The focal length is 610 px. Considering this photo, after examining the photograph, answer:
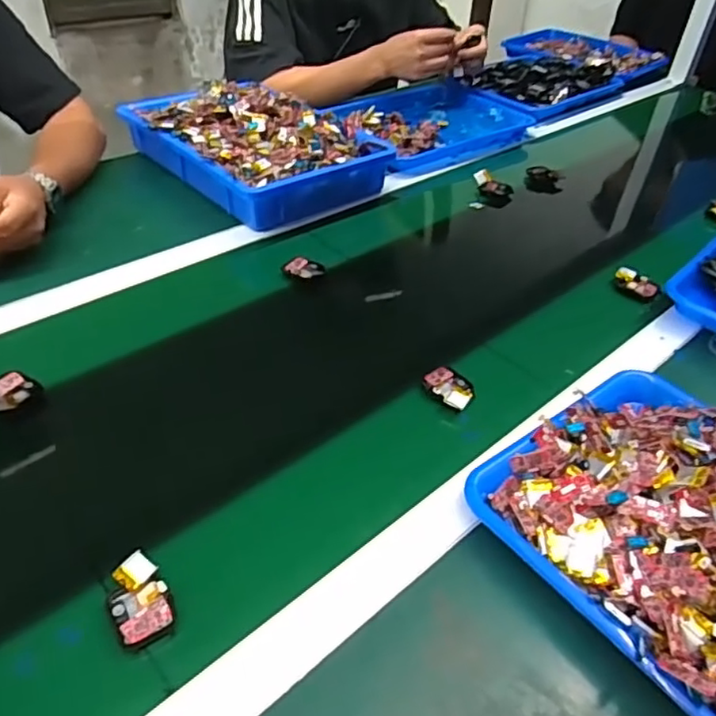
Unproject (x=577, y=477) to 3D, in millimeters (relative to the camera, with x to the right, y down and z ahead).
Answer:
(160, 87, 446)

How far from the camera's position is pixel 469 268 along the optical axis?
7.761 feet

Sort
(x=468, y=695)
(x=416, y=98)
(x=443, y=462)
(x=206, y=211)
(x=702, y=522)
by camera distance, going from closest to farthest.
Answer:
(x=468, y=695), (x=702, y=522), (x=443, y=462), (x=206, y=211), (x=416, y=98)

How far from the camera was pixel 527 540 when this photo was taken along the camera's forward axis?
42.9cm

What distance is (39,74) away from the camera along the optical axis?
85.8 centimetres

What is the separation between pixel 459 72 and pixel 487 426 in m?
0.83

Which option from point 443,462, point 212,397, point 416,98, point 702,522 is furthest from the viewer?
point 416,98

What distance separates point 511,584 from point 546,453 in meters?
0.10

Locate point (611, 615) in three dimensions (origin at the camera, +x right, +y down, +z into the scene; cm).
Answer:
(16.0, 16.2, 38.8)

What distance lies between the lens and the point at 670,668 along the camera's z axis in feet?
1.16

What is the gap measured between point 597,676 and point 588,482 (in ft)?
0.41

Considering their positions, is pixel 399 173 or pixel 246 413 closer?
pixel 246 413

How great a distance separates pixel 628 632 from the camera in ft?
1.24

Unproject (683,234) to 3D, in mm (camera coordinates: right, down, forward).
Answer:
(456, -174, 861)

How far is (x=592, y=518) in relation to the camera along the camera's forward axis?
43.3 cm

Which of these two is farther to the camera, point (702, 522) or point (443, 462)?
point (443, 462)

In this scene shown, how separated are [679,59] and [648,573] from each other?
1356 mm

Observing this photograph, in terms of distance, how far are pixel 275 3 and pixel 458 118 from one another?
379 mm

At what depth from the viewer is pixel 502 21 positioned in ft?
7.06

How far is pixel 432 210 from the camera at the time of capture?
0.85m

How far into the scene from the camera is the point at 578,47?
57.01 inches

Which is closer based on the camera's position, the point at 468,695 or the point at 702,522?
the point at 468,695

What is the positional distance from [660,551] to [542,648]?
0.339 ft
